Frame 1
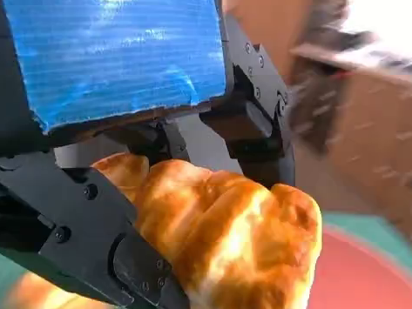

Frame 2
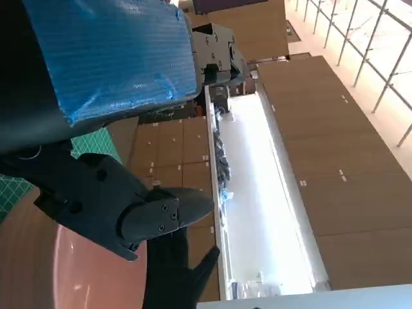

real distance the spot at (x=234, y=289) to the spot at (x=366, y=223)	1.10 meters
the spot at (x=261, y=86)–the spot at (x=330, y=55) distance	1.25 meters
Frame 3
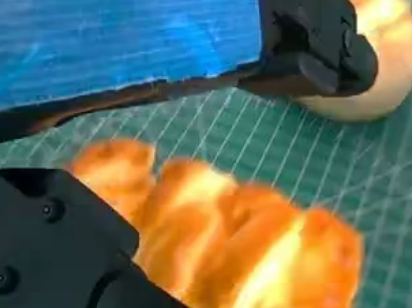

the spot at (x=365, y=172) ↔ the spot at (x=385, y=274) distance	0.05 meters
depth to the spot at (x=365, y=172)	0.23 meters
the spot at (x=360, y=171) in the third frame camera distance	0.23 meters
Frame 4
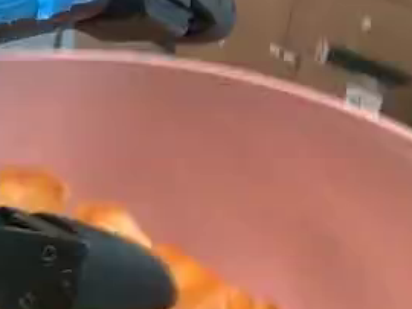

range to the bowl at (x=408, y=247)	0.20 meters
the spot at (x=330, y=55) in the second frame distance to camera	3.51 meters
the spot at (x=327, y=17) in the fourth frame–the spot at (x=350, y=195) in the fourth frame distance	1.89 meters
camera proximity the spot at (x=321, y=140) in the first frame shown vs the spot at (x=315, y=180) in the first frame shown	The spot at (x=315, y=180) in the first frame shown
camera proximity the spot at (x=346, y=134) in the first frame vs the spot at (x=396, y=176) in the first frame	The spot at (x=396, y=176) in the first frame
